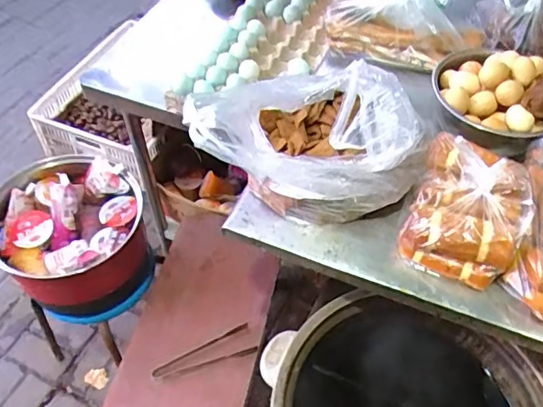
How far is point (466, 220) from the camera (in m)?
0.720
